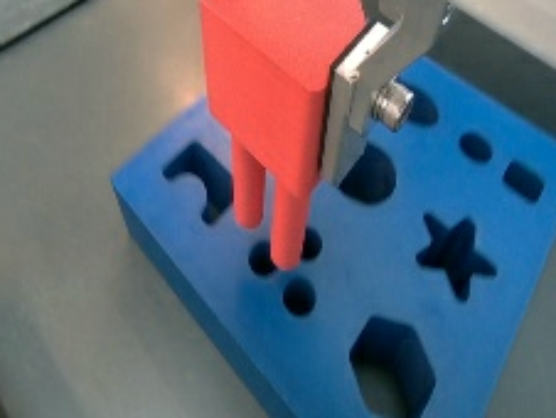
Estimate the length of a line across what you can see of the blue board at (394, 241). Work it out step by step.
True size ≈ 24.1 cm
Edges: (233, 368), (535, 131)
Apparent size = √((535 − 233)² + (368 − 131)²) = 384 px
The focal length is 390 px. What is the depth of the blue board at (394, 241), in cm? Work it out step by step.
Depth = focal length × true size / apparent size = 390 × 24.1 / 384 = 24.5 cm
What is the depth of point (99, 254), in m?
0.281
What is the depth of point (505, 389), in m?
0.236
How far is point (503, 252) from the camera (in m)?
0.225
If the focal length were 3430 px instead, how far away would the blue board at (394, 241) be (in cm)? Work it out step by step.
Depth = focal length × true size / apparent size = 3430 × 24.1 / 384 = 215.3 cm
